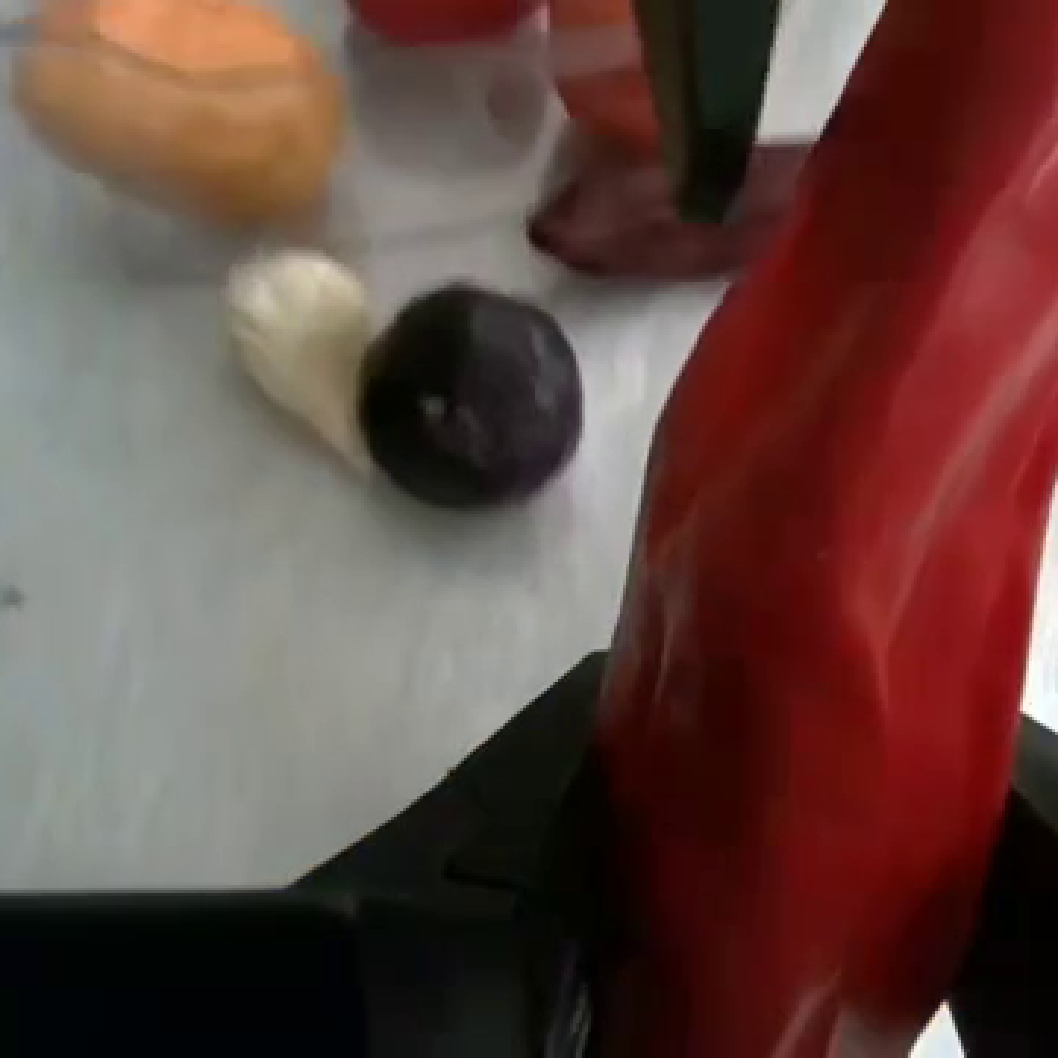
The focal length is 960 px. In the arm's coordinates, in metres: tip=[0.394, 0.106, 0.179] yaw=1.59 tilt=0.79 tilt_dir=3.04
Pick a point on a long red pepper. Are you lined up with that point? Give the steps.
Long red pepper: at (844, 559)
Spot straight below the gripper: (756, 698)
Offset right in the image ~ -0.004 m
Offset up in the image ~ -0.003 m
Image right, in the arm's axes = (cos(yaw), sin(yaw)) = (cos(1.59), sin(1.59)) = (-0.019, 1.000)
Image up, in the arm's axes = (-sin(yaw), cos(yaw)) = (-1.000, -0.019)
Move = offset right * image right + offset up * image up = -0.004 * (-0.019, 1.000) + (-0.003) * (-1.000, -0.019) = (0.003, -0.004) m
New position = tip + move = (0.394, 0.106) + (0.003, -0.004) = (0.397, 0.102) m
Length of the move = sqrt(0.003**2 + (-0.004)**2) = 0.005 m
Lined up (within 0.02 m)? 0.005 < 0.02, so yes
